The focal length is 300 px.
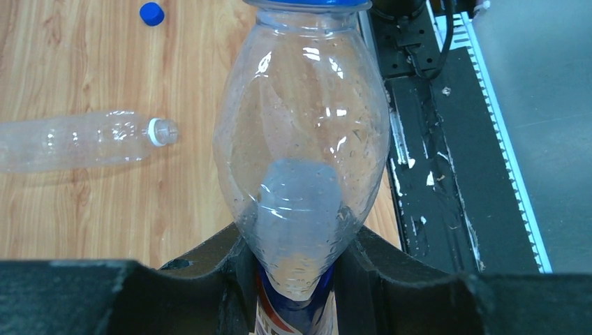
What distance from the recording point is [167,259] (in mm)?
330

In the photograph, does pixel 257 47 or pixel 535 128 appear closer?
pixel 257 47

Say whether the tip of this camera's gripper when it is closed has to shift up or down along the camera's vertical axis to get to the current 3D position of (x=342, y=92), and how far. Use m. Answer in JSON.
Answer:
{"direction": "up", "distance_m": 0.037}

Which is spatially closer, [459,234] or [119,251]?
[459,234]

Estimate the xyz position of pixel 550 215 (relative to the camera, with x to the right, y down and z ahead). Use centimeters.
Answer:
(24.9, 4.5, 29.8)

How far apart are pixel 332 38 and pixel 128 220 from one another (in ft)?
1.160

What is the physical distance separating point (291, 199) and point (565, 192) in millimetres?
351

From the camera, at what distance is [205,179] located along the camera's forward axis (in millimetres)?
349

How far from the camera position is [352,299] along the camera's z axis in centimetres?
8.9

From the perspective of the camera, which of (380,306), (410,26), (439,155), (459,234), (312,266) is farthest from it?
(410,26)

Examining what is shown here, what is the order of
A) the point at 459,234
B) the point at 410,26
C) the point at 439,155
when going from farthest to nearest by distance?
the point at 410,26 → the point at 439,155 → the point at 459,234

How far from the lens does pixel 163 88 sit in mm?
386

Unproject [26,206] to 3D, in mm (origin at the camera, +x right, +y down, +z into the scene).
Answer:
(-336, 44, 365)

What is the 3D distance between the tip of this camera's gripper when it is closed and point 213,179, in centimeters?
22.2

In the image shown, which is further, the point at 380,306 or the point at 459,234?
the point at 459,234

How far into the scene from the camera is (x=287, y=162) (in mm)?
76

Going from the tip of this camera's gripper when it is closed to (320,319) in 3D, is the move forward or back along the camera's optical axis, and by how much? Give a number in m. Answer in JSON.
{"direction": "back", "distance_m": 0.044}

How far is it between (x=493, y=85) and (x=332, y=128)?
34.6cm

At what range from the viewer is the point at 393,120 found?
0.343 metres

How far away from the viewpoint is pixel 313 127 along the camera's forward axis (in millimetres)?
75

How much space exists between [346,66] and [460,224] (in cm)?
28.7

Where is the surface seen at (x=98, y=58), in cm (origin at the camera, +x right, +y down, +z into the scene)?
(-27.9, -15.3, 41.0)

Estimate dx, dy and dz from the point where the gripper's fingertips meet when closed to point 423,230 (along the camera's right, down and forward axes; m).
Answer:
(0.127, 0.045, 0.160)

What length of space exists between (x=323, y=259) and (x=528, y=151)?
332 millimetres

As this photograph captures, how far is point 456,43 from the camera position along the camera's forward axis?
356 mm

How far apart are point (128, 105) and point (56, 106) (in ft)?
0.343

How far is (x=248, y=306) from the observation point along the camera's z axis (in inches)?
3.53
